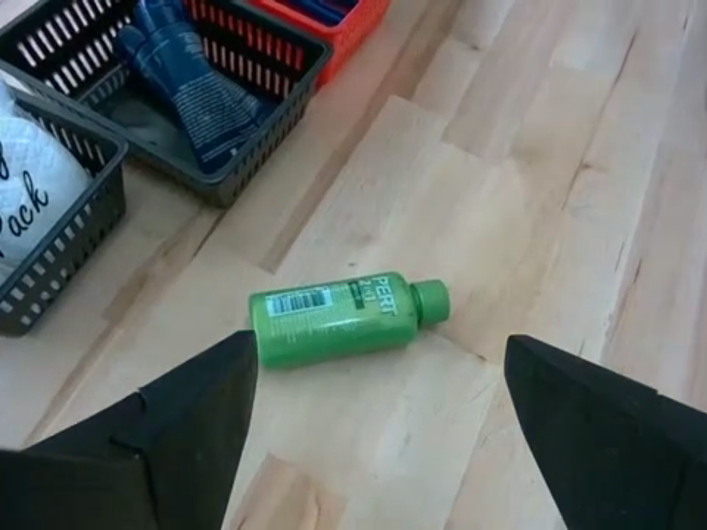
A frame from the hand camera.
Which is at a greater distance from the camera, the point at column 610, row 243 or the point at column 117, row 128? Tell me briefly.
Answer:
The more distant is the point at column 610, row 243.
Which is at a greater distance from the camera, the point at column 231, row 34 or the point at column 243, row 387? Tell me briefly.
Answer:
The more distant is the point at column 231, row 34.
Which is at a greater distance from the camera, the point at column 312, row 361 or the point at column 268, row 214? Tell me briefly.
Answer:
The more distant is the point at column 268, row 214.
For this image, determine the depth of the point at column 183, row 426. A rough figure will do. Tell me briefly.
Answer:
The depth is 7 centimetres.
